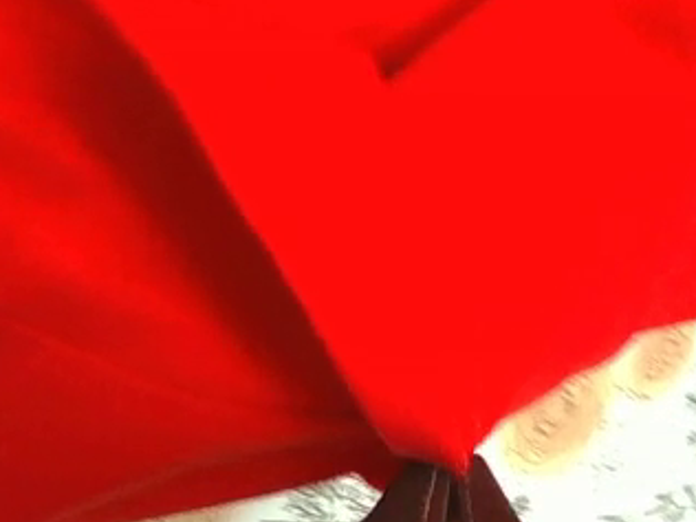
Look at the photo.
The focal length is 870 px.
Along the camera's viewing axis, pixel x=523, y=190 is 17.3 cm out.
Between pixel x=595, y=5 and pixel x=637, y=446, the one that comes first in depth is pixel x=595, y=5.
The distance of pixel x=351, y=283 from pixel x=523, y=190 is about 5.3 cm.
From where the picture was taken, pixel x=417, y=236 is about 15.3 cm away.
Pixel x=373, y=441 appears at a camera distance of 14.8 cm.
Taking depth into account, pixel x=373, y=441 and pixel x=417, y=236 are 3.6 cm apart.
The distance separating pixel x=298, y=183 and pixel x=595, y=5 is roughly 7.8 cm.
Pixel x=298, y=183 lies at roughly 13.6 cm from the camera.
